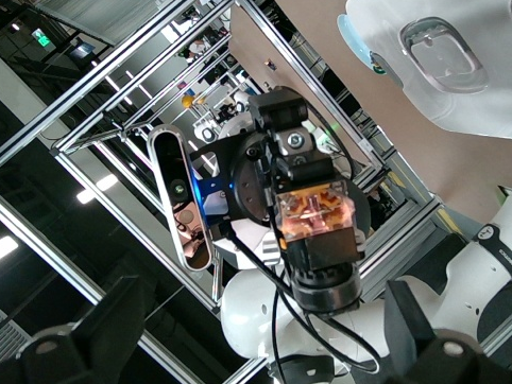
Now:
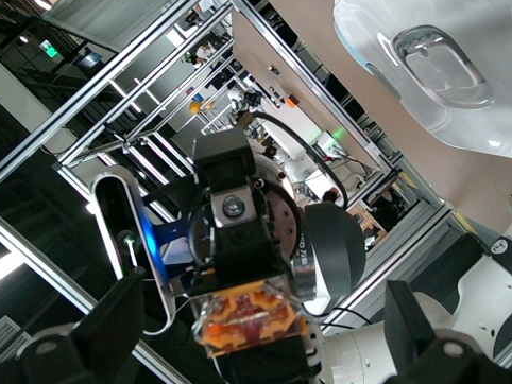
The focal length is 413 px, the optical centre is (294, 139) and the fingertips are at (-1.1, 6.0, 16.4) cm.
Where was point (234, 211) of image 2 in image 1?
[296, 143]
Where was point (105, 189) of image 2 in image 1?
[161, 143]
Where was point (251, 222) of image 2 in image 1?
[309, 151]
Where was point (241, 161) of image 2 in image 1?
[298, 110]
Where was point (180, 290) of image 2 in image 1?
[217, 235]
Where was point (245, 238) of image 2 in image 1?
[306, 161]
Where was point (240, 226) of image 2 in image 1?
[301, 154]
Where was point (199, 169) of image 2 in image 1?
[263, 115]
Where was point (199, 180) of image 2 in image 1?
[264, 124]
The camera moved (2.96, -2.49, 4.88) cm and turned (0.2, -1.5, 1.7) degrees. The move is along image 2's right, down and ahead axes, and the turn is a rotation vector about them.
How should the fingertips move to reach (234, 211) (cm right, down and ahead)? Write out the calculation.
Same point in image 1: (296, 143)
Lens distortion: small
Corrected for the turn = (296, 143) rotated by (-0.2, 1.5, -1.7) degrees = (307, 144)
Disparity in x = 307 - 234 = 73 px
Pixels from centre = 307 - 294 = 13 px
Depth = (focal length * move right - pixels from centre * move ahead) / disparity = (413 * 2.96 - 13 * 4.88) / 73 = (1222.48 - 63.44) / 73 = 1159.04 / 73 = 15.9 cm
Right of the camera = (x - centre x) * depth / focal length = (234 - 294) * 15.9 / 413 = -2.3 cm
Down from the camera = (y - centre y) * depth / focal length = (211 - 139) * 15.9 / 413 = 2.8 cm
From the fingertips = (right, down, depth) - fingertips = (-2.3, 2.8, 15.9) - (-1.1, 6.0, 16.4) = (-1.2, -3.2, -0.5) cm
Between the fingers? no
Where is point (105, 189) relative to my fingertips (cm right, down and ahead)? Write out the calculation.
Same point in image 1: (161, 143)
Lens distortion: small
Corrected for the turn = (161, 143) rotated by (-0.2, 1.5, -1.7) degrees = (173, 148)
Disparity in x = 173 - 105 = 68 px
Pixels from centre = 173 - 294 = -121 px
Depth = (focal length * move right - pixels from centre * move ahead) / disparity = (413 * 2.96 - (-121) * 4.88) / 68 = (1222.48 - (-590.48)) / 68 = 1812.96 / 68 = 26.7 cm
Right of the camera = (x - centre x) * depth / focal length = (105 - 294) * 26.7 / 413 = -12.2 cm
Down from the camera = (y - centre y) * depth / focal length = (189 - 139) * 26.7 / 413 = 3.2 cm
From the fingertips = (right, down, depth) - fingertips = (-12.2, 3.2, 26.7) - (-1.1, 6.0, 16.4) = (-11.1, -2.8, 10.3) cm
Between the fingers? no
